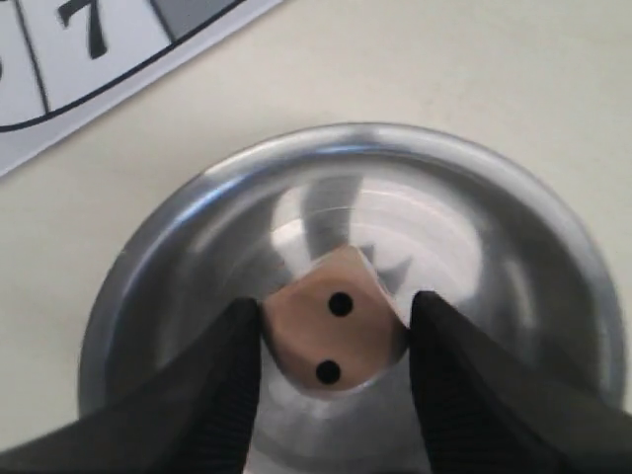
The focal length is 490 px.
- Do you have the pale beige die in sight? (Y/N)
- Y.
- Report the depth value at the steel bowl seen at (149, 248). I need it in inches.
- Around 6.0 in.
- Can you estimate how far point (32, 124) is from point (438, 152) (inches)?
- Around 5.9 in.
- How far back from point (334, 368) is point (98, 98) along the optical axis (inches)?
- Around 2.8 in.
